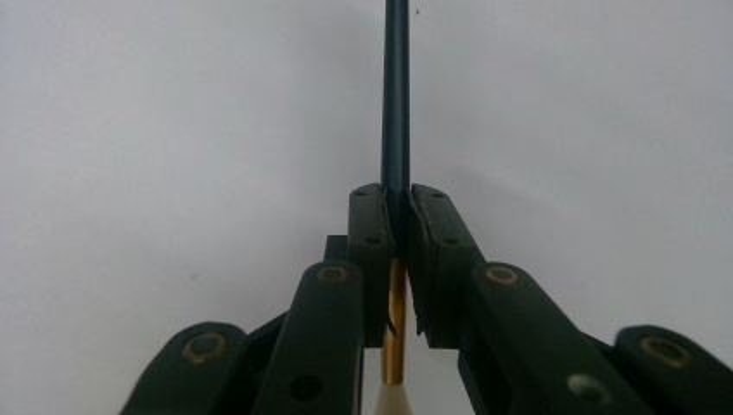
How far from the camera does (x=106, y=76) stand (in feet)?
0.490

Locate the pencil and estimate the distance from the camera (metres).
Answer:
[396,85], 0.094 metres

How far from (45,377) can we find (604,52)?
0.265 meters

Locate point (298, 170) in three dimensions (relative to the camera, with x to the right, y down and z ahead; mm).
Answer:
(-27, -15, 152)

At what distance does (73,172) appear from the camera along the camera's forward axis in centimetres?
14.9

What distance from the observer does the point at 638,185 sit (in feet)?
0.521

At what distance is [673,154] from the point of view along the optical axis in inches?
6.27

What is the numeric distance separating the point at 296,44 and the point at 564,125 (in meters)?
0.116

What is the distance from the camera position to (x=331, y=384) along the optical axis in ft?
0.150

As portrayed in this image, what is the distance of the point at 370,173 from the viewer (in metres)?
0.153

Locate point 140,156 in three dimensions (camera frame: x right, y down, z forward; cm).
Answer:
(-9.0, -2.0, 15.0)

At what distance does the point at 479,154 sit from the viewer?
0.510 feet

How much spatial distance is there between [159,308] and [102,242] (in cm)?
3.5

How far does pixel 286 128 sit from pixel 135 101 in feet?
0.201

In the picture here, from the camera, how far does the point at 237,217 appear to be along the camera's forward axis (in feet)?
0.497
